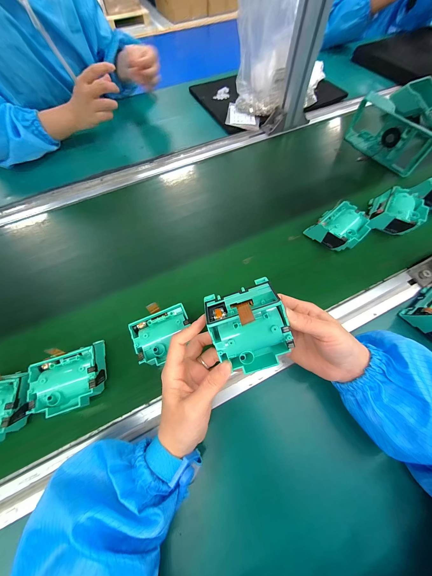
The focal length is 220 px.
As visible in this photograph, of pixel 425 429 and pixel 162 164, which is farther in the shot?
pixel 162 164

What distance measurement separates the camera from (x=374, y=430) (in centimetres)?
22.2

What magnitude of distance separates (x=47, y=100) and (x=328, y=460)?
3.222ft

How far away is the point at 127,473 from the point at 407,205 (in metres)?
0.541

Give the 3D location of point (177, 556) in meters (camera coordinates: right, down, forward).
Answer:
(-0.061, 0.421, 0.345)

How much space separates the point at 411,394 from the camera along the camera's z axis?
0.204 metres

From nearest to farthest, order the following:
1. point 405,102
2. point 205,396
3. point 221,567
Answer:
point 205,396 < point 221,567 < point 405,102

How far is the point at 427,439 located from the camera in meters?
0.193

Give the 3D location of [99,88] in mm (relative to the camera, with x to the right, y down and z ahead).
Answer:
(-227, -388, 429)

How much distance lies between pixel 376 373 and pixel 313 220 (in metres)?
0.294

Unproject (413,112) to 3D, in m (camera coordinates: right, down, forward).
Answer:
(0.488, -0.435, 0.544)

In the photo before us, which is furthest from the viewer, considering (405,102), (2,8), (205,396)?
(405,102)

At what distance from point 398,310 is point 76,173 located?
0.672 meters

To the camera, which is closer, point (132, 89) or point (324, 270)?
point (324, 270)

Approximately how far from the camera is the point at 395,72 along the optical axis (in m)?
0.655

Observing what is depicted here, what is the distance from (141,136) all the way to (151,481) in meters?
0.649

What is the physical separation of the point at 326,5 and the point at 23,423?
2.503ft

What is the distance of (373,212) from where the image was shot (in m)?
0.398

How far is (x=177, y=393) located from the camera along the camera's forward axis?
0.683 ft

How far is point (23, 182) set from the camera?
0.472 meters

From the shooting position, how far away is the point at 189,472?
0.672 feet

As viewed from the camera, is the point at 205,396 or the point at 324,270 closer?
the point at 205,396

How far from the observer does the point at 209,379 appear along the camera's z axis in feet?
0.662
